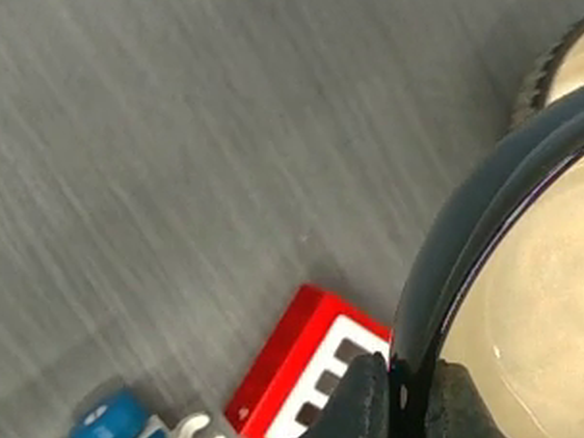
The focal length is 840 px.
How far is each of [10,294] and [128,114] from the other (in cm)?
7.8

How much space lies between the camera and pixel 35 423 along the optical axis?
12.67 inches

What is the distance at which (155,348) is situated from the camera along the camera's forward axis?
1.091ft

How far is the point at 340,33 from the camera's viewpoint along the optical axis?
1.147 feet

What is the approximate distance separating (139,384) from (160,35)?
13.4cm

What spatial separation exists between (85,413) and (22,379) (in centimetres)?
2.6

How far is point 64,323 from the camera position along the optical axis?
32.4 cm

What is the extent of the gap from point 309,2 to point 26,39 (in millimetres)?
107

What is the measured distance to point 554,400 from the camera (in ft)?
0.587

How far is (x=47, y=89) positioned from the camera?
0.321m

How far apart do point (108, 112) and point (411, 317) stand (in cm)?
22.0

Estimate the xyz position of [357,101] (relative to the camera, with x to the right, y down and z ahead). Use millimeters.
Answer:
(29, -49, 352)

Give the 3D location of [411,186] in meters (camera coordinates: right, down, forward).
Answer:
(0.053, -0.014, 0.359)

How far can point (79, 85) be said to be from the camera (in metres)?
0.323

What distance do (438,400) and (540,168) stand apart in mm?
37

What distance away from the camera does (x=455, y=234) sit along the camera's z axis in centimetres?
12.7

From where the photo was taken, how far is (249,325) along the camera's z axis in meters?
0.342

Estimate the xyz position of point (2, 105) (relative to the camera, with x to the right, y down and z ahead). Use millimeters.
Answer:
(-100, -39, 317)
